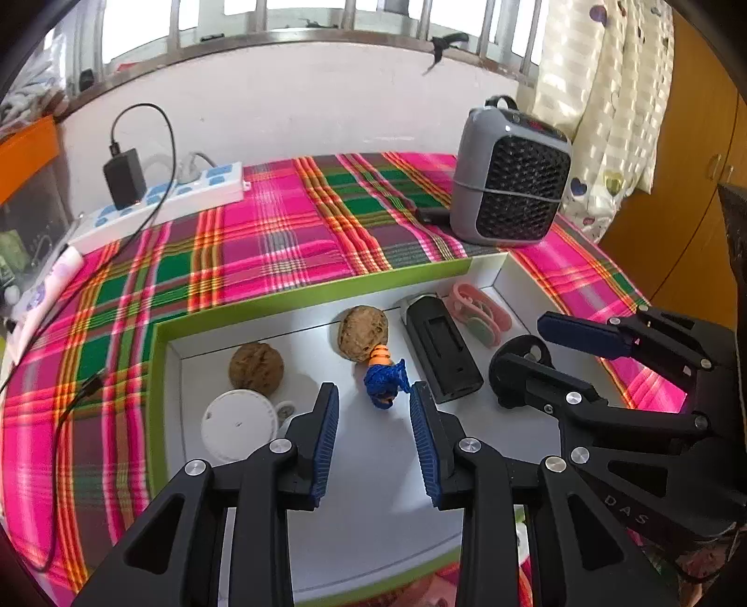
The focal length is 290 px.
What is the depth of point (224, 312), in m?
0.137
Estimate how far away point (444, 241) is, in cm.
24.7
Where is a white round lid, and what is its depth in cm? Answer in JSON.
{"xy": [239, 425], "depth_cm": 10.1}
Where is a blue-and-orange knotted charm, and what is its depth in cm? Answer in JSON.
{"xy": [385, 381], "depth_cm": 13.6}
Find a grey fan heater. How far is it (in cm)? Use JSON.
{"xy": [511, 182], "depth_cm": 19.8}
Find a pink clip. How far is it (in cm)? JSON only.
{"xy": [476, 315], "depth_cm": 17.5}
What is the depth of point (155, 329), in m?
0.121
